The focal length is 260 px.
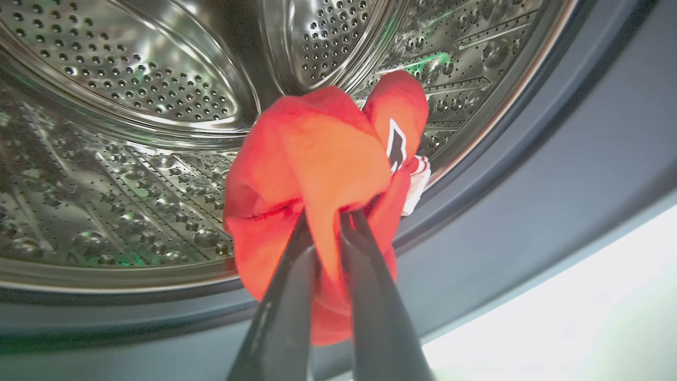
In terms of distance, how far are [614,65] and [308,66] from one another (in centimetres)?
36.1

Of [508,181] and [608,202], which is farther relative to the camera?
[508,181]

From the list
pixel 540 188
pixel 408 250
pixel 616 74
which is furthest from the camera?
pixel 408 250

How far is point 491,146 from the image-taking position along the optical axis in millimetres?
185

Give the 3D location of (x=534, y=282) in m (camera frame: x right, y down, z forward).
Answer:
(0.116, 0.057, 0.150)

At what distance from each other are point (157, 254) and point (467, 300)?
0.220 metres

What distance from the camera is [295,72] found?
1.326ft

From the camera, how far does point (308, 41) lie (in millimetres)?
381

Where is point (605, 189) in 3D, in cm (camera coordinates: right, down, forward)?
(13.3, 0.2, 12.4)

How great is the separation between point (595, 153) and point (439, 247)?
0.346 feet

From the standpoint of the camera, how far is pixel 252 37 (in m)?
0.352

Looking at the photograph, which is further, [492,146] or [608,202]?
[492,146]

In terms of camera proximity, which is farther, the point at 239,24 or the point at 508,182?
the point at 239,24

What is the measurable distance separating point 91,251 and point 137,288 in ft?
0.119

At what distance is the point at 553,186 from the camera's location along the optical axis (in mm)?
146

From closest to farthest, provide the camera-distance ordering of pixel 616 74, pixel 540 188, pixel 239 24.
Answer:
pixel 616 74
pixel 540 188
pixel 239 24

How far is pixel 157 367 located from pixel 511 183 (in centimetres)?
23.0

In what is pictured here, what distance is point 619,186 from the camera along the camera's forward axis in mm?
119

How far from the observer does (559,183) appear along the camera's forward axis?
143mm

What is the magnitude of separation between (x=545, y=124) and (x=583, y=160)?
30mm

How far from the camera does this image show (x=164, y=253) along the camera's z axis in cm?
19.6

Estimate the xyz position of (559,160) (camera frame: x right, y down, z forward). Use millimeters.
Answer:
(124, -13, 143)

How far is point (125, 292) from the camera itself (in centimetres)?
15.2
